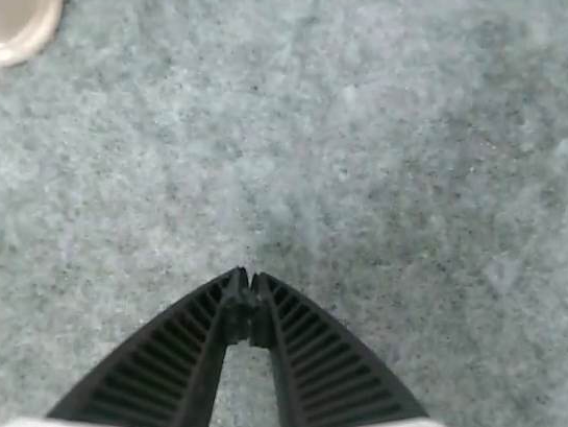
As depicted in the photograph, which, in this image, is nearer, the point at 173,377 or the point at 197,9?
the point at 173,377

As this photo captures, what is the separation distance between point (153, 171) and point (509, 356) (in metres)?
0.114

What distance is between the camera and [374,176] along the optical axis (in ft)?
0.458

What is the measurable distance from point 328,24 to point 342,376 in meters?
0.100

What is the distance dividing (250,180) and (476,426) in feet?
0.308

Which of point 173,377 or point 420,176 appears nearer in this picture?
point 173,377

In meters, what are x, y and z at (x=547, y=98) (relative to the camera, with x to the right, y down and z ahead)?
(0.076, -0.033, 0.140)

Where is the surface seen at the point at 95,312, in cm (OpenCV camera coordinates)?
(-5.5, 2.9, 13.8)

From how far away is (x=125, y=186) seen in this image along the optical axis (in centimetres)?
14.0

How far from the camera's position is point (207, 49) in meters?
0.141

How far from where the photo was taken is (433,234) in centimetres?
13.8

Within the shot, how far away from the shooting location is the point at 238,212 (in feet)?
0.457

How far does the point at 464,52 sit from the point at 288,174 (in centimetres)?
6.3

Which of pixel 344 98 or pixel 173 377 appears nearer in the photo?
pixel 173 377

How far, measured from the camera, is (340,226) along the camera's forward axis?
0.139 m

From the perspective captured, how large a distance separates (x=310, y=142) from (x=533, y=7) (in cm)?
7.6

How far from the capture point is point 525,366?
13.6 cm

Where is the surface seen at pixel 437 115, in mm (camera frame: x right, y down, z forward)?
(45, -29, 140)

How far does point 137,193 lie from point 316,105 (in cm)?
5.9

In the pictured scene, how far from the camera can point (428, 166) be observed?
139 millimetres

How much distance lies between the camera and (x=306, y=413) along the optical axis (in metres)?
0.085
